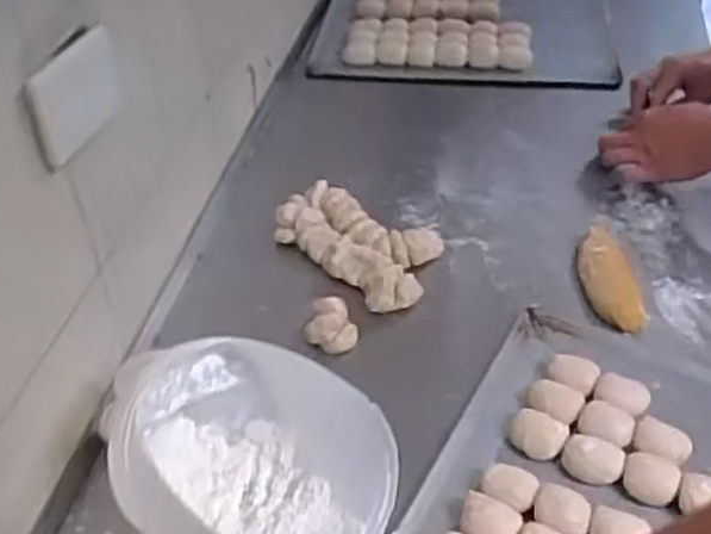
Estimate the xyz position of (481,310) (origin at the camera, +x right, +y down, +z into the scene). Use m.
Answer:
(0.132, 0.045, 0.880)

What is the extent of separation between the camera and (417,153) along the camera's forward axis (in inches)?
50.73

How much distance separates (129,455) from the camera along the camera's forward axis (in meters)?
0.610

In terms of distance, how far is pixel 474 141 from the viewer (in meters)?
1.244

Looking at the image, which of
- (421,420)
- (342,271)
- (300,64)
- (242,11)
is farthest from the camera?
(300,64)

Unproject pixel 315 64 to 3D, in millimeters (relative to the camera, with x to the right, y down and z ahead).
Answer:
(-61, -304, 1282)

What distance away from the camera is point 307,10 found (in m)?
1.258

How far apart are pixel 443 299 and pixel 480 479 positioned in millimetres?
242

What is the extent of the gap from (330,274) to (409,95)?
48.0 cm

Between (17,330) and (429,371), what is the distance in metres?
0.369

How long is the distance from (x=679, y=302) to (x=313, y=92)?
667mm

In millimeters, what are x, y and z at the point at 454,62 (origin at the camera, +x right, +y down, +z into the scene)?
(150, -311, 1284)

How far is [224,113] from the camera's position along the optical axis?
1.079 metres

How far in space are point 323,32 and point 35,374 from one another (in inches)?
30.12

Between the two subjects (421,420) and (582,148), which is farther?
(582,148)

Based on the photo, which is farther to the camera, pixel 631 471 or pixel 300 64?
pixel 300 64

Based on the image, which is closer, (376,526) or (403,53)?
(376,526)

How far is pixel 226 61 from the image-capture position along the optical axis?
1.108 meters

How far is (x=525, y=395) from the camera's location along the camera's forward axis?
2.472 feet

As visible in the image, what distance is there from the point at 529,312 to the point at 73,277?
0.428 m

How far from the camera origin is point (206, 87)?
1.047 m

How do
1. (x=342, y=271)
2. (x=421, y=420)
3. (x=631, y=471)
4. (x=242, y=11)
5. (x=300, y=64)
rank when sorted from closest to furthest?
1. (x=631, y=471)
2. (x=421, y=420)
3. (x=342, y=271)
4. (x=242, y=11)
5. (x=300, y=64)

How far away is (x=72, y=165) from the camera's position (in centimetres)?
69.3
